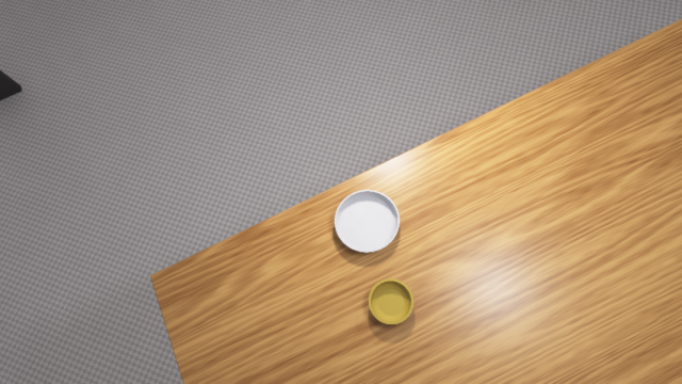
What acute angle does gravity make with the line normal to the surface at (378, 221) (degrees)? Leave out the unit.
0
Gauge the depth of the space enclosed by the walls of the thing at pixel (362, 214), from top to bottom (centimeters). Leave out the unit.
2.1
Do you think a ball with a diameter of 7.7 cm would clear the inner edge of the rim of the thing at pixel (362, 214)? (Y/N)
Y
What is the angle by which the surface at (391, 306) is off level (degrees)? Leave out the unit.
0
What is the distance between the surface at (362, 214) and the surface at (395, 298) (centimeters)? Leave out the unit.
18.8
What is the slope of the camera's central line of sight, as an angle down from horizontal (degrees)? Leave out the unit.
68
